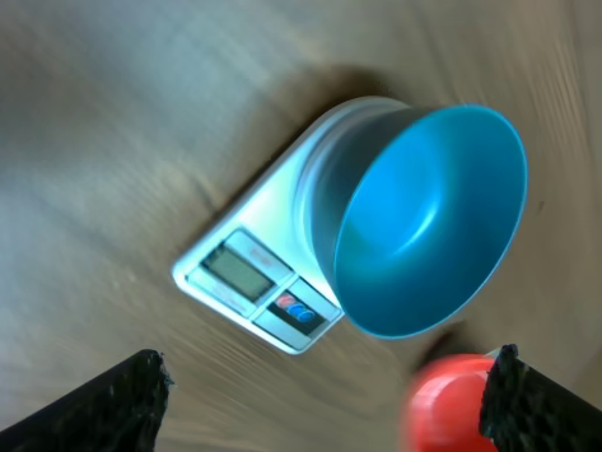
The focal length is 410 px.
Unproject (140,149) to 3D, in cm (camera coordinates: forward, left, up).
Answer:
(26.2, 9.8, 4.7)

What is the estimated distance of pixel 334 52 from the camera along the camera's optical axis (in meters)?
0.294

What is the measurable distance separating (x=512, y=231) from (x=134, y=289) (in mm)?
280

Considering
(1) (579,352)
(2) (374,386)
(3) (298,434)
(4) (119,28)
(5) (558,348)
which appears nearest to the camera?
(4) (119,28)

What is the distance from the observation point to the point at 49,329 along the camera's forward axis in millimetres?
280

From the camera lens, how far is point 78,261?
0.272 metres

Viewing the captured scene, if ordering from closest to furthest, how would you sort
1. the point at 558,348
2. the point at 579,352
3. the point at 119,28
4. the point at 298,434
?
the point at 119,28
the point at 298,434
the point at 558,348
the point at 579,352

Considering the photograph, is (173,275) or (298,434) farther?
(298,434)

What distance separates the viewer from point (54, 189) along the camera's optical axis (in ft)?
0.818

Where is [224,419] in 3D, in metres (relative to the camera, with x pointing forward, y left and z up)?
(0.388, 0.070, -0.180)

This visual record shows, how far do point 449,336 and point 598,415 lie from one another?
0.495 m

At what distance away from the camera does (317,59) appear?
0.291 meters

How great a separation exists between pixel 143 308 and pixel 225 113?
150mm

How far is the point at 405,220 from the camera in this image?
338 mm

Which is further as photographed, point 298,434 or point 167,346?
point 298,434

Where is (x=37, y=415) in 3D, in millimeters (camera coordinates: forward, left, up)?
(66, 40, -29)

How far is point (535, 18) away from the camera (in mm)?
372

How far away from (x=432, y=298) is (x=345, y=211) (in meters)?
0.144

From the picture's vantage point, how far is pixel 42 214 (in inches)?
9.91

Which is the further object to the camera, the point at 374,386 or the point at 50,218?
the point at 374,386

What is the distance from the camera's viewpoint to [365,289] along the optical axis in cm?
31.8

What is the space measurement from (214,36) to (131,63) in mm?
51

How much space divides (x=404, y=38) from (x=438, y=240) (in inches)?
6.47
